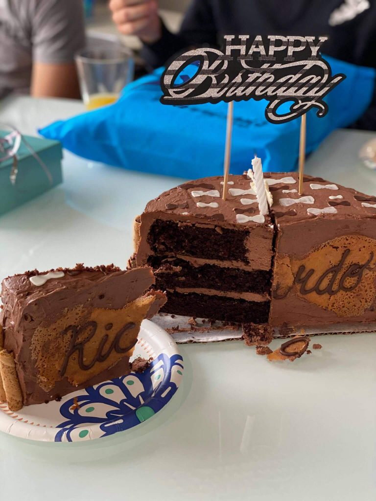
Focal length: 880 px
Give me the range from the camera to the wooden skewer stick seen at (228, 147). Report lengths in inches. 30.2in
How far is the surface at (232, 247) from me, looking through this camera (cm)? 76.3cm
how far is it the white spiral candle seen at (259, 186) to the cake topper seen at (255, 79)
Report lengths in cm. 9.6cm
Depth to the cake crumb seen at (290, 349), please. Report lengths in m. 0.743m
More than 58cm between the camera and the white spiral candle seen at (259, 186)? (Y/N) Y
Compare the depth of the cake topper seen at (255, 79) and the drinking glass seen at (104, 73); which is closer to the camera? the cake topper
